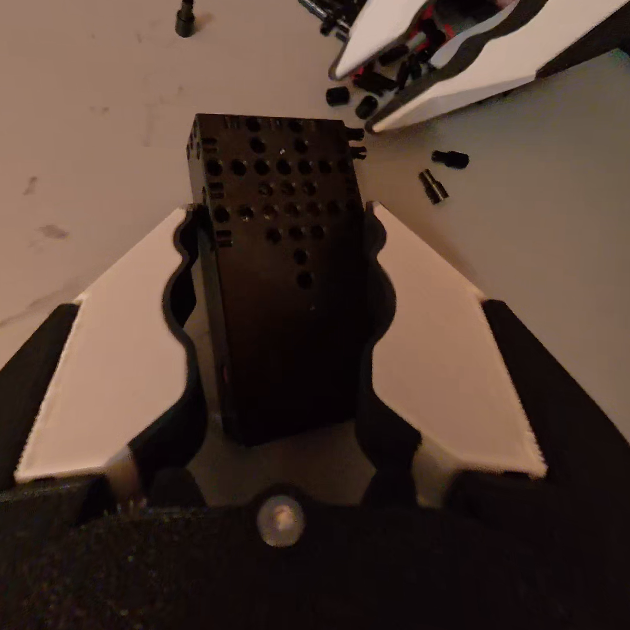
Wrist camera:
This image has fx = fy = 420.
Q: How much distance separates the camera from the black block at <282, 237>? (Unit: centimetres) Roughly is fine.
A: 14 centimetres
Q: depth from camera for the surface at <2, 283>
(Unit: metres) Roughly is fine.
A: 0.12 metres
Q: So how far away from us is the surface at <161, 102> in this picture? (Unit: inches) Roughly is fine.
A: 6 inches
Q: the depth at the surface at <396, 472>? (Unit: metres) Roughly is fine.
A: 0.07 metres
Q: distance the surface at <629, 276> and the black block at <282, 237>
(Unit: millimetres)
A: 201 millimetres
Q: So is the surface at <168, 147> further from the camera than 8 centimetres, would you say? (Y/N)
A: Y
